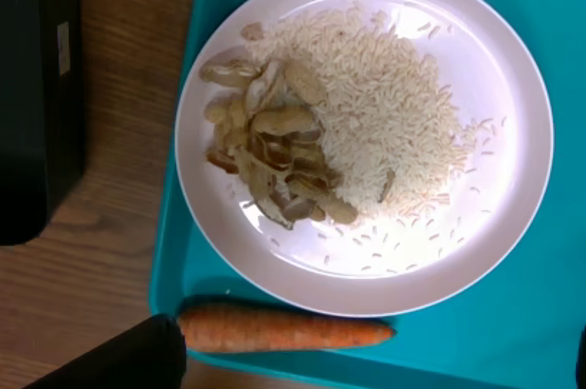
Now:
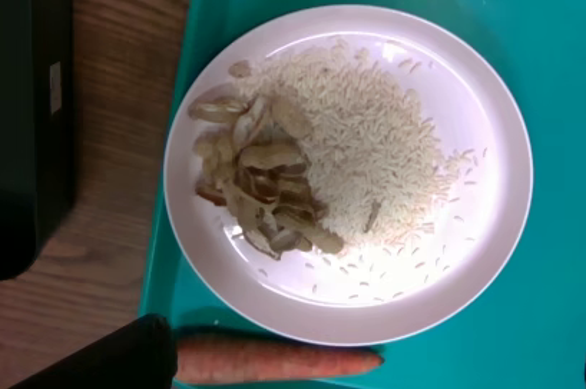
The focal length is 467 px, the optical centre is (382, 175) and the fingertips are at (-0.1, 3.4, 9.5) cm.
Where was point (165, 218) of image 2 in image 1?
[176, 186]
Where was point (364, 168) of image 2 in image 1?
[380, 135]
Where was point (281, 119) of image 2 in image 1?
[295, 84]
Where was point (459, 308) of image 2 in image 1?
[471, 281]
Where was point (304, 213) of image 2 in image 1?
[318, 181]
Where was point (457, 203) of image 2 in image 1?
[474, 174]
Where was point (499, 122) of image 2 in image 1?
[519, 90]
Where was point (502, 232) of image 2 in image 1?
[518, 204]
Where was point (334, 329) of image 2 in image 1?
[346, 300]
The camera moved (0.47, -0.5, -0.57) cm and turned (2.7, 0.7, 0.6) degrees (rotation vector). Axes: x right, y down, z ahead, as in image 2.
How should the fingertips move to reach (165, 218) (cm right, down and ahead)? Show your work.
Match in image 1: (176, 186)
Lens distortion: small
Corrected for the turn = (176, 186) rotated by (-2.7, -0.7, -0.6) degrees = (169, 210)
Parallax in y = 210 - 218 = -8 px, too small to triangulate
Estimated depth ~ 24.3 cm
Right of the camera = (x - centre x) * depth / focal length = (165 - 382) * 24.3 / 467 = -11.3 cm
Down from the camera = (y - centre y) * depth / focal length = (218 - 175) * 24.3 / 467 = 2.2 cm
Offset = (right, down, depth) - fingertips = (-11.3, 2.2, 24.3) - (-0.1, 3.4, 9.5) = (-11.2, -1.2, 14.8) cm
If I closed now, would that point be between the fingertips? no
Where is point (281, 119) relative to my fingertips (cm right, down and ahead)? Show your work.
Match in image 1: (295, 84)
Lens distortion: small
Corrected for the turn = (295, 84) rotated by (-2.7, -0.7, -0.6) degrees = (289, 107)
Parallax in y = 107 - 119 = -12 px
Pixels from centre = 107 - 175 = -68 px
Depth = (focal length * move down - pixels from centre * move ahead) / parallax = (467 * (-0.5) - (-68) * (-0.57)) / (-12) = (-233.5 - 38.76) / (-12) = -272.26 / (-12) = 22.7 cm
Right of the camera = (x - centre x) * depth / focal length = (281 - 382) * 22.7 / 467 = -4.9 cm
Down from the camera = (y - centre y) * depth / focal length = (119 - 175) * 22.7 / 467 = -2.7 cm
Offset = (right, down, depth) - fingertips = (-4.9, -2.7, 22.7) - (-0.1, 3.4, 9.5) = (-4.8, -6.1, 13.2) cm
If I closed now, would that point be between the fingertips? no
